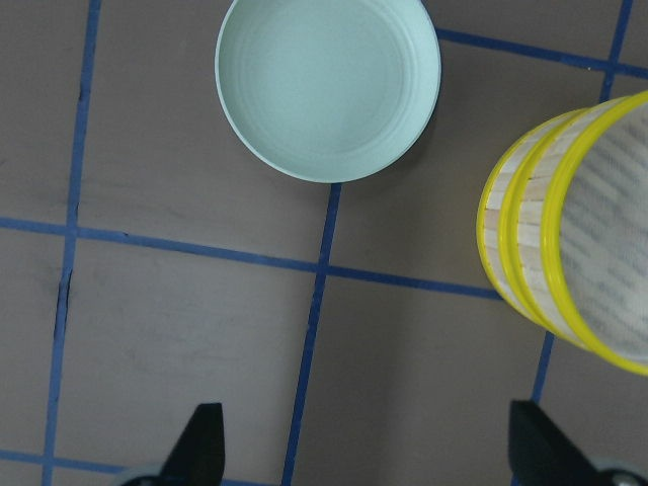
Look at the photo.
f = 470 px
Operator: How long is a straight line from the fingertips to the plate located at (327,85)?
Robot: Roughly 34.2cm
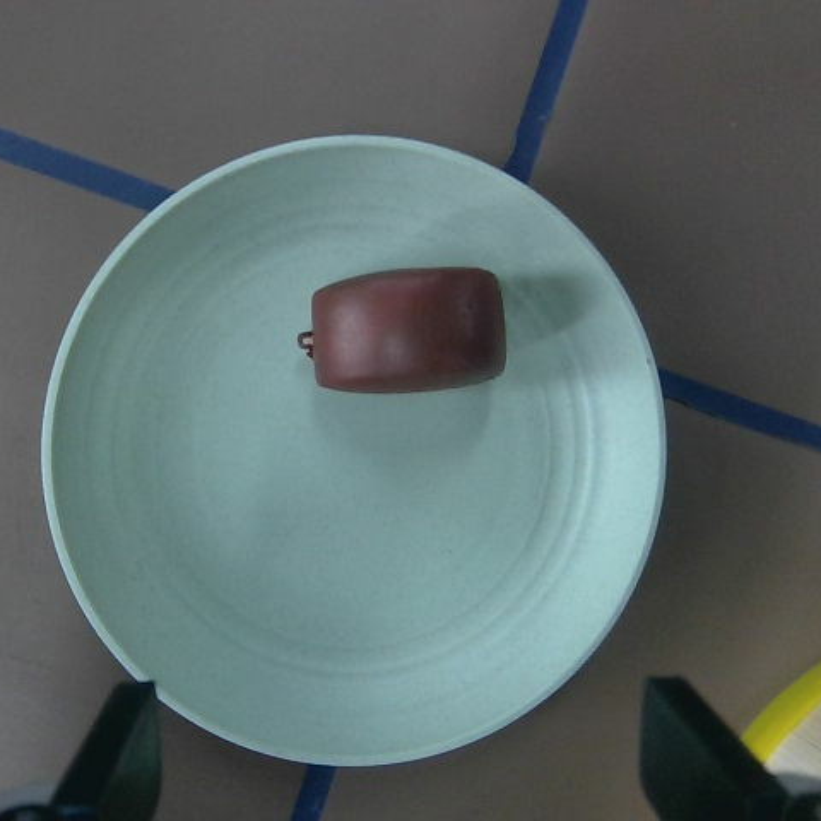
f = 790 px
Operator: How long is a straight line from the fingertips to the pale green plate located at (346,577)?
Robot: Roughly 11.1cm
